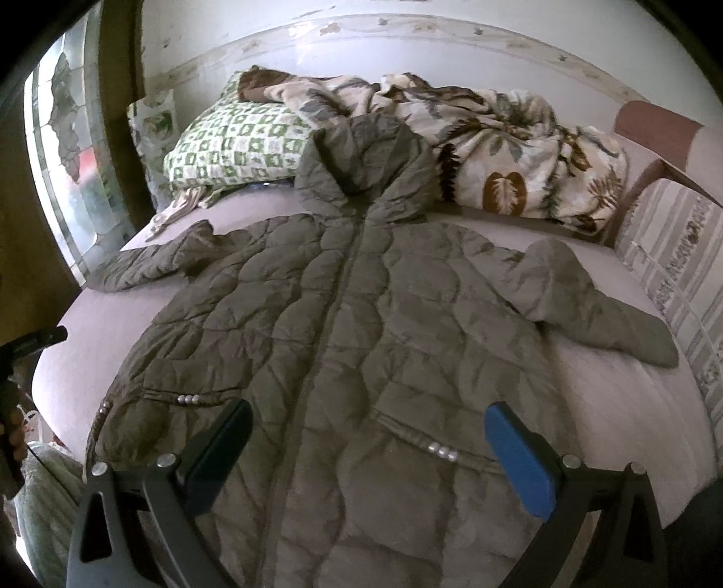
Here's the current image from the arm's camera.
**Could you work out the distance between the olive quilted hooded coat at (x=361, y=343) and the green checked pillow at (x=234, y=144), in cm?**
Roughly 60.5 cm.

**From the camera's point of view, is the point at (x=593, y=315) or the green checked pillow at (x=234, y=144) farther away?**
The green checked pillow at (x=234, y=144) is further away.

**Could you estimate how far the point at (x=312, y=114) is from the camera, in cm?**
About 50.6 cm from the camera.

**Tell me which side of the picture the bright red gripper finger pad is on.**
No gripper finger pad is bright red; the one on the right looks blue and the one on the left looks dark.

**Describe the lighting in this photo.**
The room is dimly and softly lit, with brighter light coming through the glass on the left.

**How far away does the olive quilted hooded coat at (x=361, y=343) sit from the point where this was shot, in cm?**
29.5 cm, roughly.

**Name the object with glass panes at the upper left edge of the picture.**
A window or glazed door

